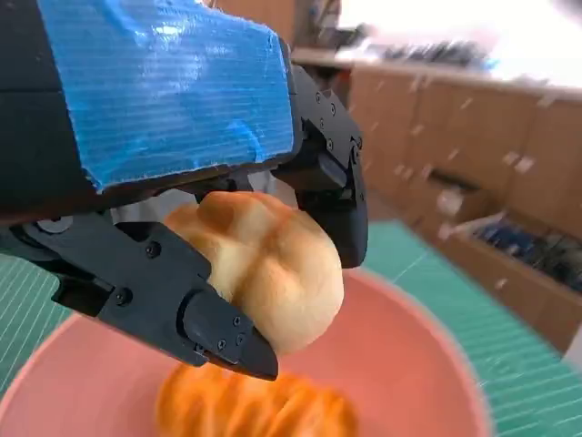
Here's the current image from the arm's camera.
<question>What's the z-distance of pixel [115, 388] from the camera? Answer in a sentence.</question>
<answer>The depth is 18.7 centimetres.</answer>
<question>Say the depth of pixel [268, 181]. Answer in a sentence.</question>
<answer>It's 103.3 centimetres away.</answer>
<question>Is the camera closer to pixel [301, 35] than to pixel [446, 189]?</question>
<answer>no</answer>
